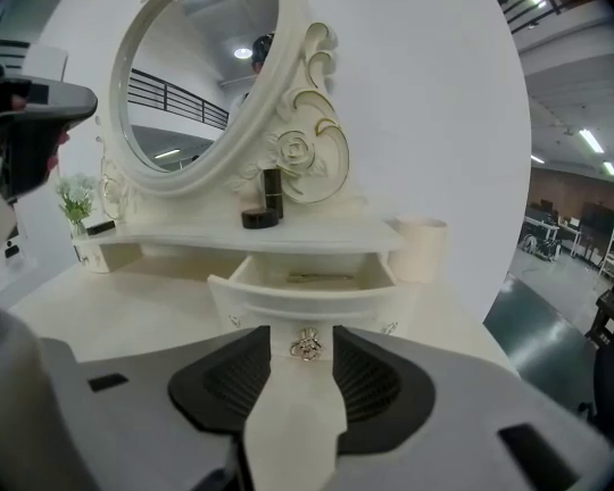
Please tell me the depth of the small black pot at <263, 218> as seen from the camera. 212 millimetres, roughly.
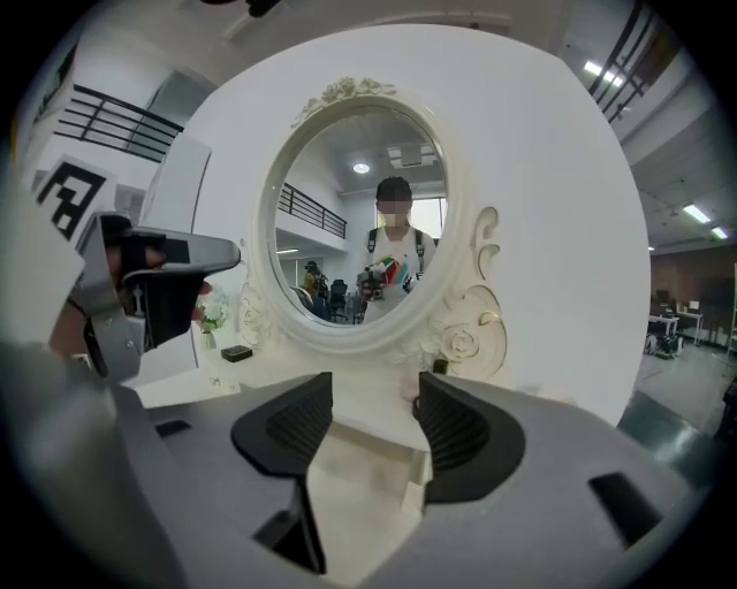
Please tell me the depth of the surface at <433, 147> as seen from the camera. 287 millimetres, roughly.
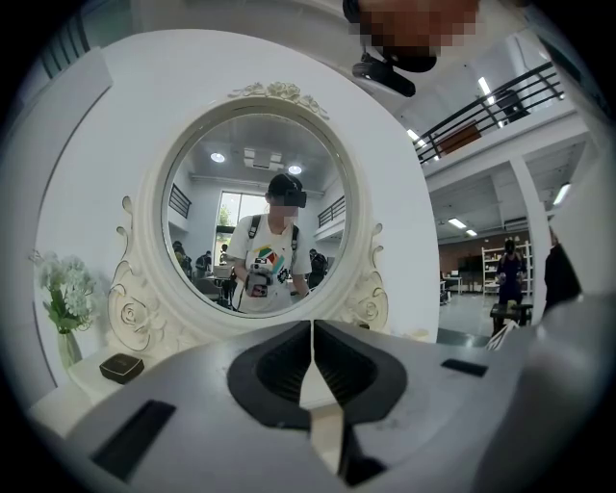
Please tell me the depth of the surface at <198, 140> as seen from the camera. 267 millimetres, roughly.
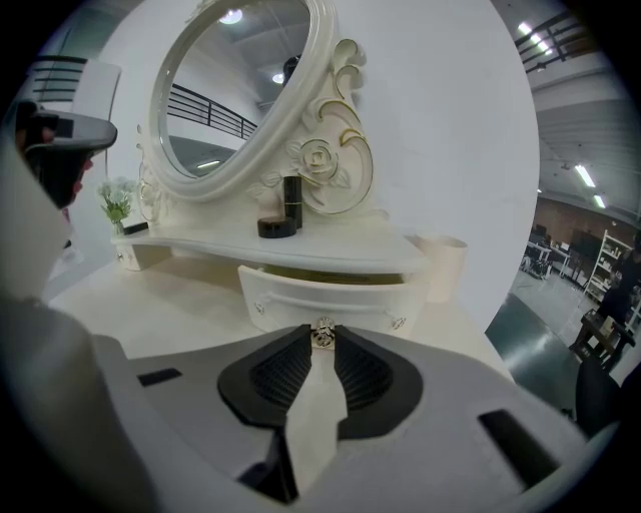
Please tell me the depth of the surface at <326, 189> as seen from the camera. 224 millimetres, roughly.
